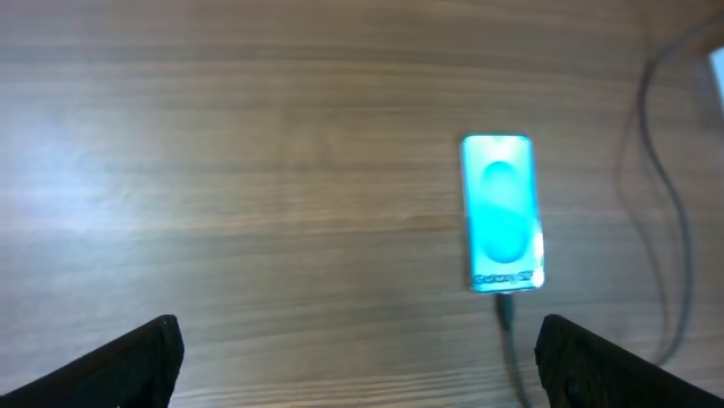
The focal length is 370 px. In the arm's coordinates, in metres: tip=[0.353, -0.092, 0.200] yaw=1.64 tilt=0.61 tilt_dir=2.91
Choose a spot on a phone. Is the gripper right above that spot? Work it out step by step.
Phone: pixel (496, 154)
Spot straight below the gripper: (308, 275)
Error right in the picture ~ 0.171 m
Error up in the picture ~ 0.111 m
Picture right, in the arm's axes = (cos(yaw), sin(yaw)) = (cos(1.64), sin(1.64)) = (-0.069, 0.998)
Picture up, in the arm's axes = (-sin(yaw), cos(yaw)) = (-0.998, -0.069)
Move = error right * picture right + error up * picture up = 0.171 * (-0.069, 0.998) + 0.111 * (-0.998, -0.069) = (-0.123, 0.163) m
Goal = tip + move = (0.353, -0.092) + (-0.123, 0.163) = (0.230, 0.071) m
Distance to move = sqrt((-0.123)**2 + 0.163**2) = 0.204 m
Lined up (within 0.02 m)? 0.204 >= 0.02, so no
